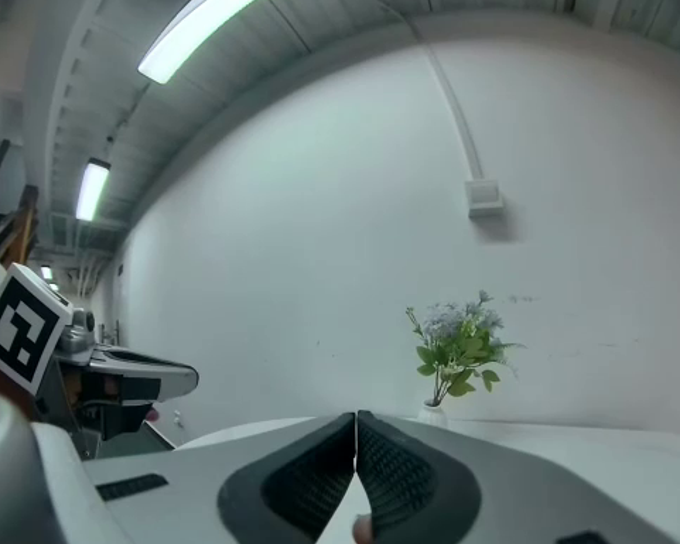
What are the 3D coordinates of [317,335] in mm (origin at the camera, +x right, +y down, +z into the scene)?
(-71, 193, 633)

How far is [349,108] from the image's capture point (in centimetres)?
72.9

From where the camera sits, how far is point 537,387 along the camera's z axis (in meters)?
0.331

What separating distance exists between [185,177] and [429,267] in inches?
66.24

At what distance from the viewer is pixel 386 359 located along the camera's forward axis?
0.524m

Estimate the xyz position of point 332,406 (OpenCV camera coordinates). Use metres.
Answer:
(-0.028, 0.404, 0.568)

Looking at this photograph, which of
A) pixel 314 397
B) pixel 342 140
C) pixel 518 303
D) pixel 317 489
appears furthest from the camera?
pixel 342 140

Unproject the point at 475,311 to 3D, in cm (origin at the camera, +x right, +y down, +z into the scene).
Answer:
(21.7, 5.8, 29.7)

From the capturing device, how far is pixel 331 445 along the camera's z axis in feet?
0.251

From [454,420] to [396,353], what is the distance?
23.1cm

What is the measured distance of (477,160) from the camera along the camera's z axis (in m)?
0.493

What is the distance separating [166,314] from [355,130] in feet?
4.876

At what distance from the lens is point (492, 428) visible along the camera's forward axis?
1.092ft

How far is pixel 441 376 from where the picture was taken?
327 mm

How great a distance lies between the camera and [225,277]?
2.916 feet

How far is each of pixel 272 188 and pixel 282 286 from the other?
40.1 cm

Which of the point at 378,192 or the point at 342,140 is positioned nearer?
the point at 378,192

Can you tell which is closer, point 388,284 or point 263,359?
point 388,284

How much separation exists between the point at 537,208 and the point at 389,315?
47.8cm

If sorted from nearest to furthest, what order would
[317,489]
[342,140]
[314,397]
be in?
[317,489] < [314,397] < [342,140]

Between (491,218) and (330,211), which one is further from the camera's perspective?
(330,211)

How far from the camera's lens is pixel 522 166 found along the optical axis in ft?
1.420

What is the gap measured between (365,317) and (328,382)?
234 mm
